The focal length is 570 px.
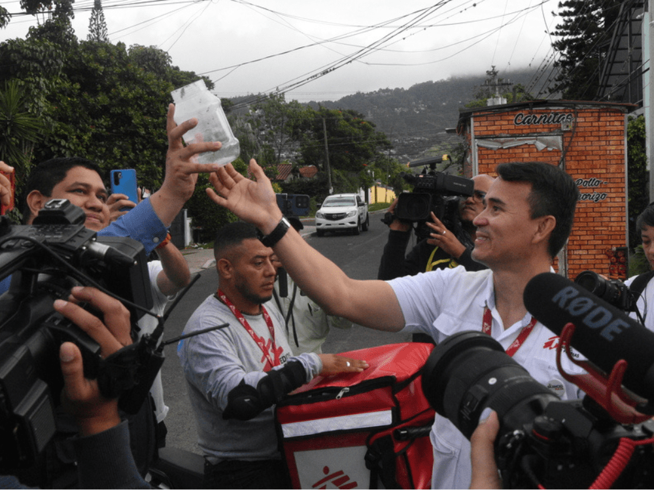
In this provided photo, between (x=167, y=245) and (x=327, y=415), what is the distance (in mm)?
1178

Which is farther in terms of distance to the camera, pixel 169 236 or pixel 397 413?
pixel 169 236

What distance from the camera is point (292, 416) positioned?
2.21 meters

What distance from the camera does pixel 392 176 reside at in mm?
58312

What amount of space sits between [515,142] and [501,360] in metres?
8.74

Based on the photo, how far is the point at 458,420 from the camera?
1221 millimetres

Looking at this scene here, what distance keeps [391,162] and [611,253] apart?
170 ft

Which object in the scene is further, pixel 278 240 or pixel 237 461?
pixel 237 461

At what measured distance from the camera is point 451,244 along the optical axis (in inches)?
133

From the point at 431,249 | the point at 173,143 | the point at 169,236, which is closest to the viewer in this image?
the point at 173,143

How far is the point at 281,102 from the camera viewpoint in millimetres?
45656

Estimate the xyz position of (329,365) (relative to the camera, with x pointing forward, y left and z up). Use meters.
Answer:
(2.35, -0.01, -0.50)

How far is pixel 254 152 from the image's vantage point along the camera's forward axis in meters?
36.8

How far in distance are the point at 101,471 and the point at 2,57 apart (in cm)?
1135

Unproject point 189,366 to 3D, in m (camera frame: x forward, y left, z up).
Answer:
(2.47, 0.59, -0.53)

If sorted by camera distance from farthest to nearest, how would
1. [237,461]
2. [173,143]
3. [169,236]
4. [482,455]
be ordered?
[169,236] → [237,461] → [173,143] → [482,455]

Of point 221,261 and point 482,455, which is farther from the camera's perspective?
point 221,261

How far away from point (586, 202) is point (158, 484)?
28.7 ft

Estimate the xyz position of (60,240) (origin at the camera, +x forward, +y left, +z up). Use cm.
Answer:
(126, 59, 1)

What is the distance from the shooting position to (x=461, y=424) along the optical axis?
1.21 m

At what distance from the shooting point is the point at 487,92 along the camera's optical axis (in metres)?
48.8

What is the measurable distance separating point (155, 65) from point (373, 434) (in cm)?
3021

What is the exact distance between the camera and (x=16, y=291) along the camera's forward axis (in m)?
1.22
